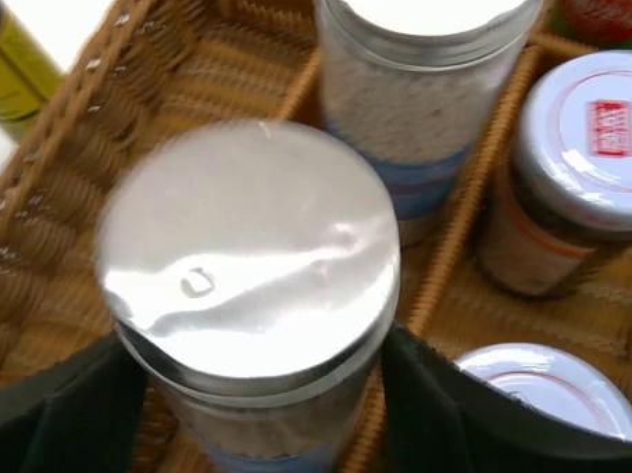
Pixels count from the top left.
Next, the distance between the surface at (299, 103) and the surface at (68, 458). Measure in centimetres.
18.5 centimetres
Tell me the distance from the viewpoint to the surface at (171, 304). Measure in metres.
0.092 metres
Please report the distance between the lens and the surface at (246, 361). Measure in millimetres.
88 millimetres
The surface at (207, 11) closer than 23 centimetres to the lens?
no
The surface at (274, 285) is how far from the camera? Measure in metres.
0.094 metres
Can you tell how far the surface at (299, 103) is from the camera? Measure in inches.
9.6 inches
